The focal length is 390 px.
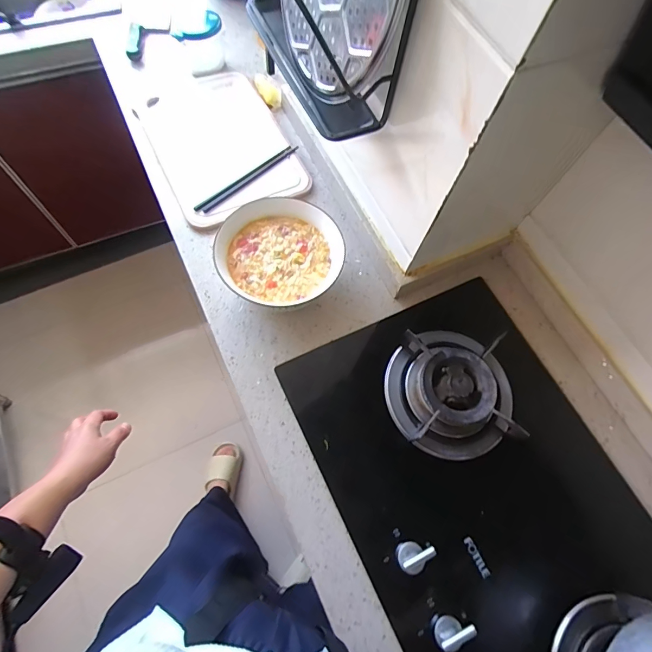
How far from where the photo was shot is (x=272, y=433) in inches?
22.65

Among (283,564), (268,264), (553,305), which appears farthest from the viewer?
(283,564)

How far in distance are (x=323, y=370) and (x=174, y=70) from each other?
774 mm

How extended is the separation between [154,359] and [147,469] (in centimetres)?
52.4

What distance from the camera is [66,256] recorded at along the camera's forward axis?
140.3 cm

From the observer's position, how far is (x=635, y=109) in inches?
15.22

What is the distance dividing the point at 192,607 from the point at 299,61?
0.69 m

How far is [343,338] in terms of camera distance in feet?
2.07

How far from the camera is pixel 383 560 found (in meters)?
0.52

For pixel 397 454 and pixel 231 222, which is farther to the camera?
pixel 231 222

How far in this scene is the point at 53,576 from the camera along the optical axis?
408 millimetres

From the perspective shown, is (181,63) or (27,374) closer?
(181,63)

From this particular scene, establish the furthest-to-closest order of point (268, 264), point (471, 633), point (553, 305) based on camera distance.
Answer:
point (553, 305) → point (268, 264) → point (471, 633)

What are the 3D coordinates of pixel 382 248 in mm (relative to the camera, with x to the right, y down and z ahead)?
(97, -134, 665)

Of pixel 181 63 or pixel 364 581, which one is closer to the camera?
pixel 364 581

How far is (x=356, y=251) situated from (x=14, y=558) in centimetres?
61.5

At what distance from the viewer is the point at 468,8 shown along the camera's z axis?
1.158ft

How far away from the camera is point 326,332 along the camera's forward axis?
644mm

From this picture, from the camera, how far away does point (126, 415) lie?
4.931ft

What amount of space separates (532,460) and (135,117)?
1022 millimetres

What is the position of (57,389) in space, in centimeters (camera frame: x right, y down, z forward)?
(-98.1, 23.1, 141.4)

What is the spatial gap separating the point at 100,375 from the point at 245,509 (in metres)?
0.77

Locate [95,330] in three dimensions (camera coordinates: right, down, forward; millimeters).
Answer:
(-838, 17, 1409)
